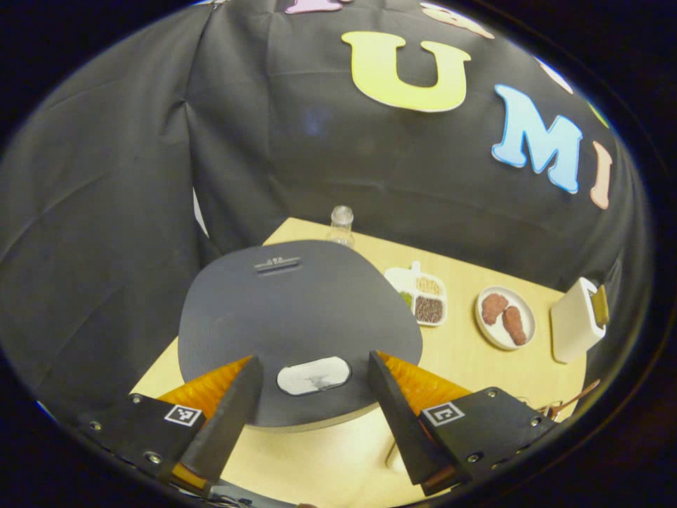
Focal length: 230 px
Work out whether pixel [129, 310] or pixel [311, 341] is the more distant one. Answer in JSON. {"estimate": "pixel [129, 310]"}
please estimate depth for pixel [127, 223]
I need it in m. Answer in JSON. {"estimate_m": 0.448}
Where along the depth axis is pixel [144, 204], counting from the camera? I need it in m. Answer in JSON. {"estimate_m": 0.485}
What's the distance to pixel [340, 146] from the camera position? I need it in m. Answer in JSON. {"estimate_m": 0.533}
